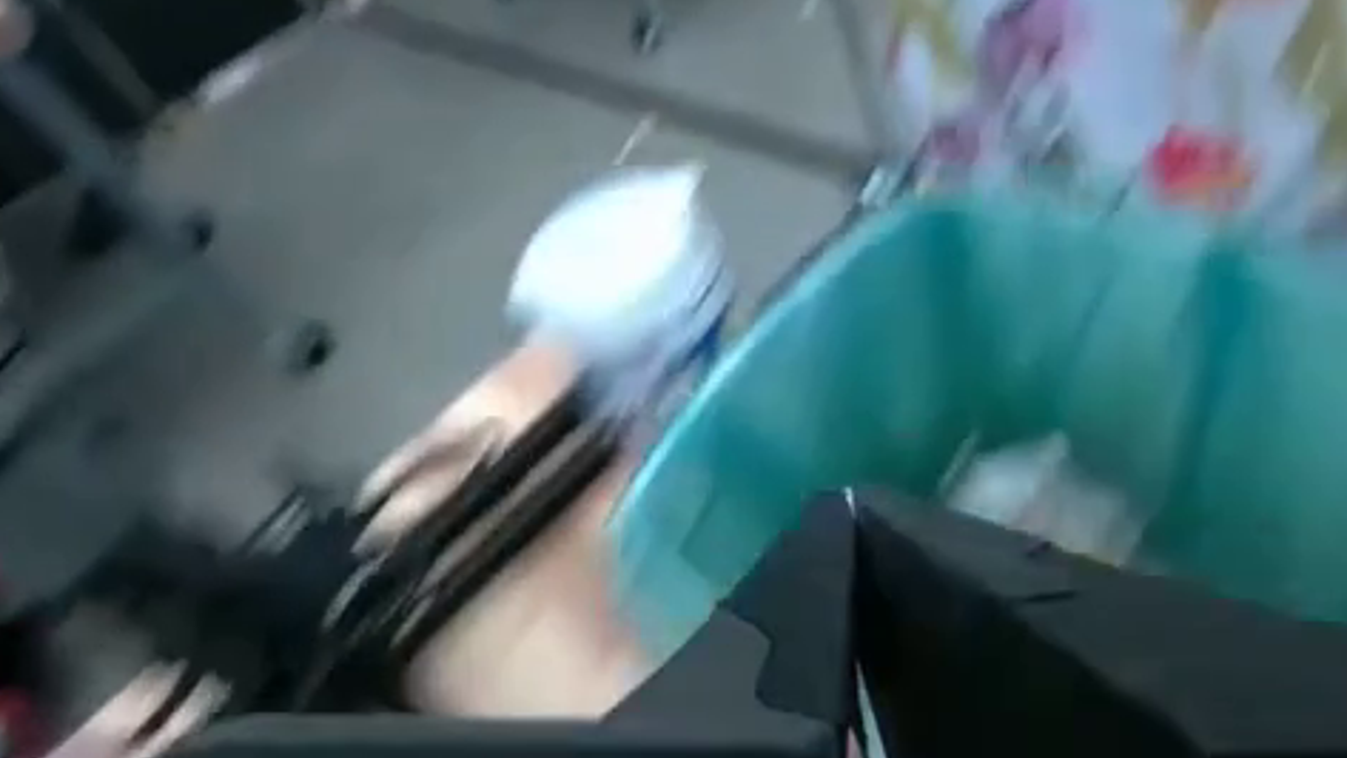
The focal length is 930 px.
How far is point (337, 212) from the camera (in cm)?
286.5
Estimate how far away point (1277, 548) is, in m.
0.29
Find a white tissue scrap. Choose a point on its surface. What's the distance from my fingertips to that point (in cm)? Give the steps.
Where the fingertips would meet: pixel (848, 523), depth ≈ 10.9 cm
White tissue scrap: pixel (1023, 488), depth ≈ 32.6 cm
Ahead = object depth − fingertip depth = 32.6 − 10.9 = 21.7 cm
Right of the fingertips ≈ 8.3 cm
Down from the fingertips ≈ 2.5 cm
Total distance = √(ahead² + right² + down²) = √(21.7² + 8.3² + 2.5²) = 23.4 cm
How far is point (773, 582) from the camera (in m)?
0.08
